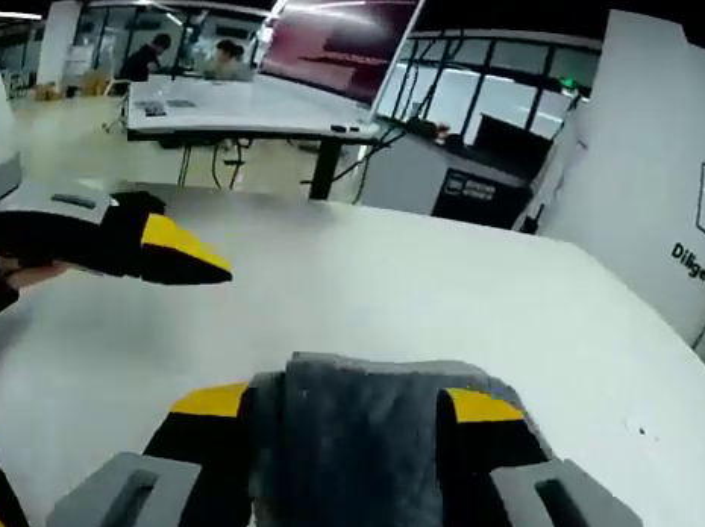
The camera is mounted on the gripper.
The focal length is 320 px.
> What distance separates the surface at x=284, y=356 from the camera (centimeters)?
It's about 20.9 cm away.
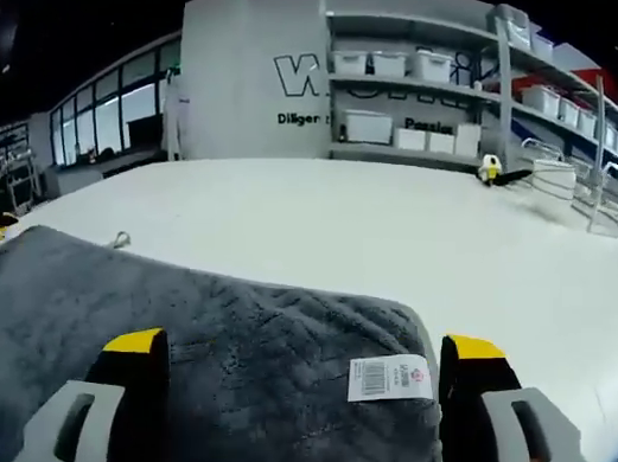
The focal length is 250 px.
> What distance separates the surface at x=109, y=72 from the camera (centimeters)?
It's about 281.1 cm away.
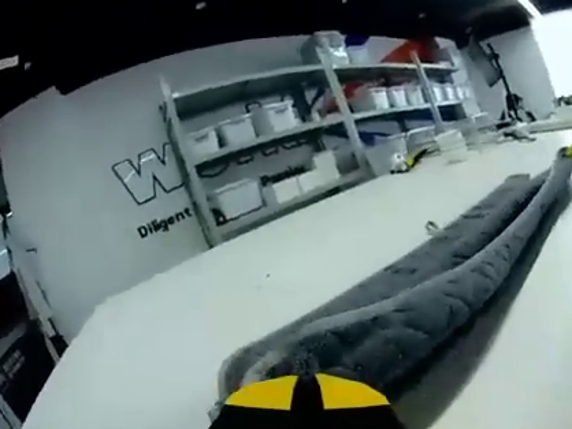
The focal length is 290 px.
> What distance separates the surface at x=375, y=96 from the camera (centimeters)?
It's about 290.7 cm away.
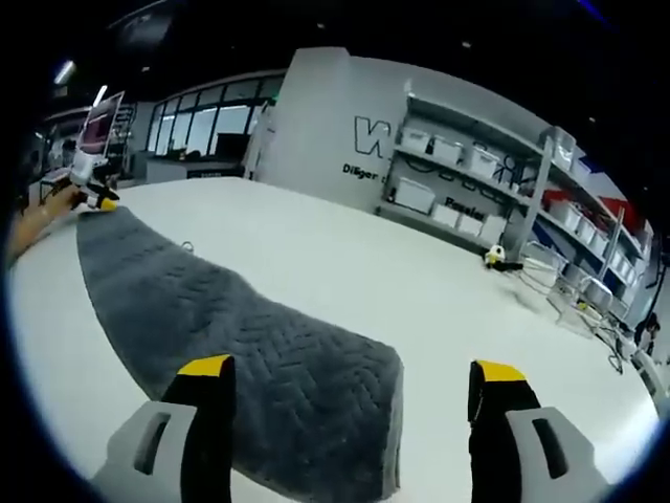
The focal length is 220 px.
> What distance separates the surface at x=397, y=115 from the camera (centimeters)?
It's about 215.8 cm away.
